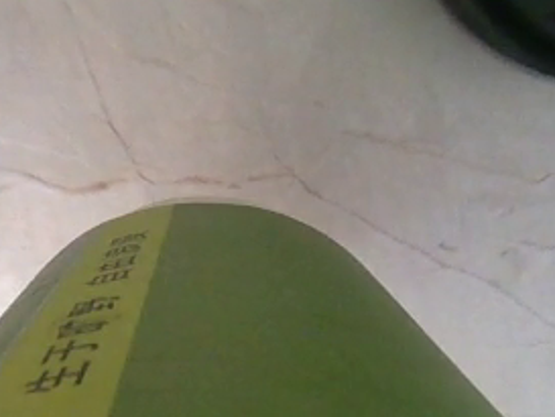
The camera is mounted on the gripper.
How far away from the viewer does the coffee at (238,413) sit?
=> It's 2.4 inches away.
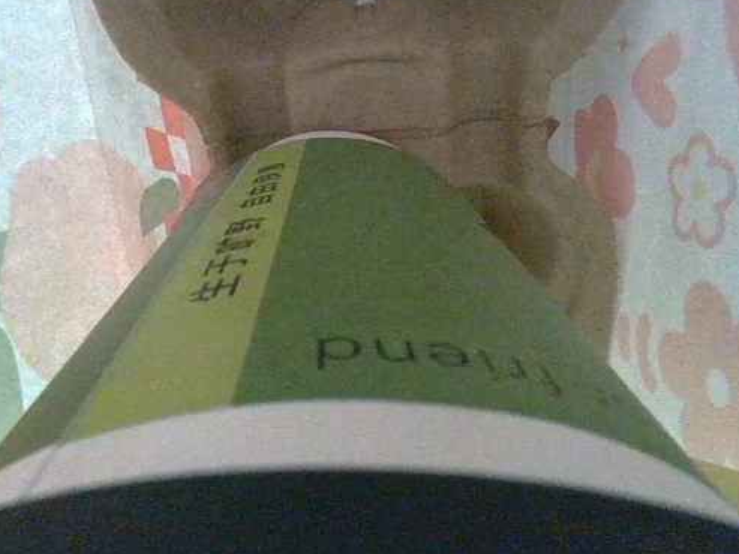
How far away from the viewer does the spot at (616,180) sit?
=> It's 7.4 inches away.
